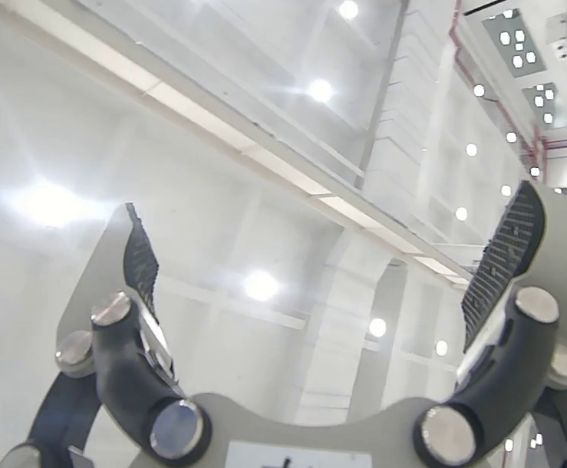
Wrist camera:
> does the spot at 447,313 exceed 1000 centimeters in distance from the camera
no
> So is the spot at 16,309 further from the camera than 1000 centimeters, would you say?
no
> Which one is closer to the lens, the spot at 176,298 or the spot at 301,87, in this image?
the spot at 176,298
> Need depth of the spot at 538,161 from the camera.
786 centimeters
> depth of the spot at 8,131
385 centimeters
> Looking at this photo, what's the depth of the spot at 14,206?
395 centimeters
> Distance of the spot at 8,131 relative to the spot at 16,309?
194 centimeters
